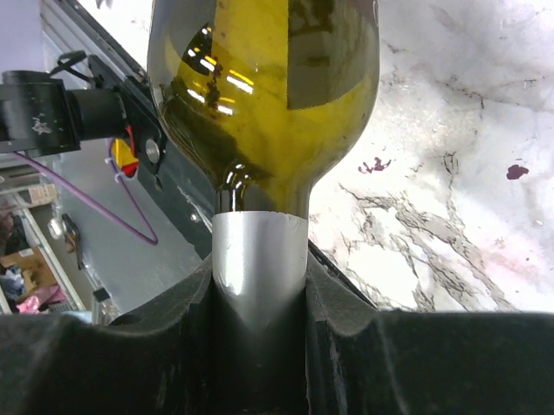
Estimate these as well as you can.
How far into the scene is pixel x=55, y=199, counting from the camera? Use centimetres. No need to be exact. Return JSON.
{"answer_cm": 78}
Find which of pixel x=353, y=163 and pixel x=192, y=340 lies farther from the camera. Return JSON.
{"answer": "pixel x=353, y=163"}
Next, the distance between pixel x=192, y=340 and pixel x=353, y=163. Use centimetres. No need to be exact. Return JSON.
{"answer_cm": 19}
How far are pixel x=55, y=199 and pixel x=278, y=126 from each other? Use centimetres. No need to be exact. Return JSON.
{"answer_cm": 86}
